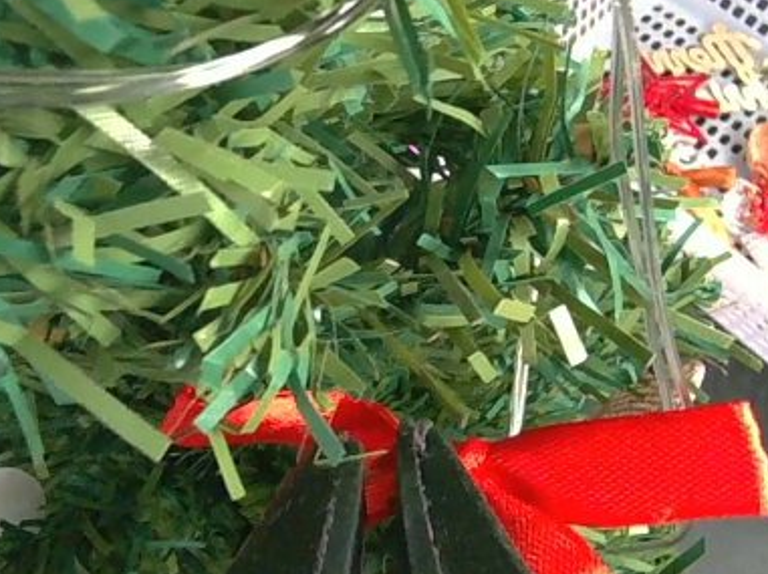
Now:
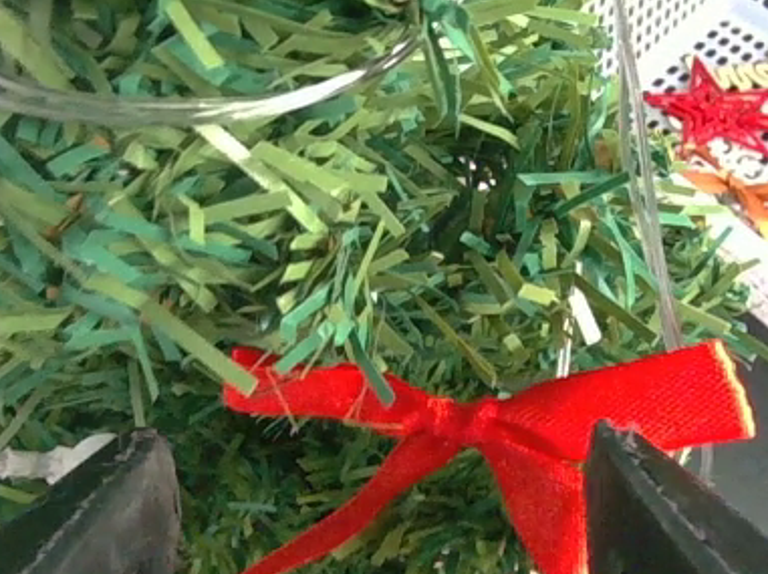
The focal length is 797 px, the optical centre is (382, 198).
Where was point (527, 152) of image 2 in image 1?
[494, 138]
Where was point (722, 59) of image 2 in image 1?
[656, 43]
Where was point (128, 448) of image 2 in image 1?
on the gripper
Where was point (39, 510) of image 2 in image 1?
on the gripper
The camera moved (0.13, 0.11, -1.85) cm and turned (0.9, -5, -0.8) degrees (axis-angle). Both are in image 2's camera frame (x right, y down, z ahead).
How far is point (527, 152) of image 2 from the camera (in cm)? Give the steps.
Match in image 1: (494, 138)
Lens distortion: small
With the camera's turn undone = (494, 138) rotated by (-0.9, 5, 0.8) degrees = (567, 152)
Parallax in x = 567 - 527 = 40 px
Pixels from centre = 567 - 382 = 185 px
Depth = (focal length · move right - pixels from centre · move ahead) / parallax = (797 · 0.13 - 185 · (-1.85)) / 40 = (103.61 - (-342.25)) / 40 = 445.86 / 40 = 11.1 cm
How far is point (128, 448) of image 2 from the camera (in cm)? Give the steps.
Match in image 1: it moves with the camera, so can't triangulate
Depth by eye ≈ 8.6 cm
